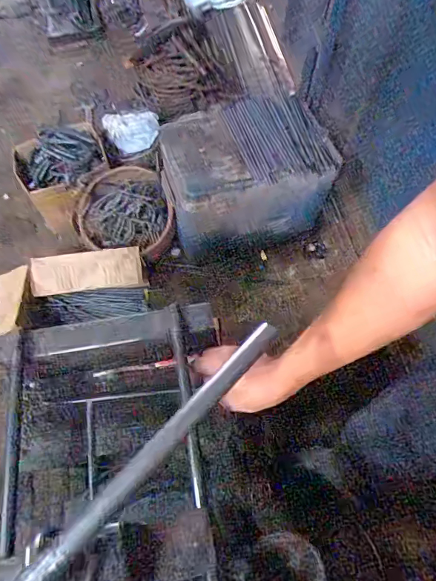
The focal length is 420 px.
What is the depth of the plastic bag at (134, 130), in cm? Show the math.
Endpoints: (102, 126), (160, 126)
Physical size ≈ 21.4 cm
Apparent size = 160 - 102 = 58 px
Distance from the camera = focal length * physical size / apparent size = 420 * 21.4 / 58 = 155.0 cm
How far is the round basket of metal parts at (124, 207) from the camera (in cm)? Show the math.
Endpoints: (73, 214), (175, 213)
Physical size ≈ 33.7 cm
Apparent size = sqrt((175 - 73)^2 + (214 - 213)^2) = 102 px
Distance from the camera = focal length * physical size / apparent size = 420 * 33.7 / 102 = 138.8 cm
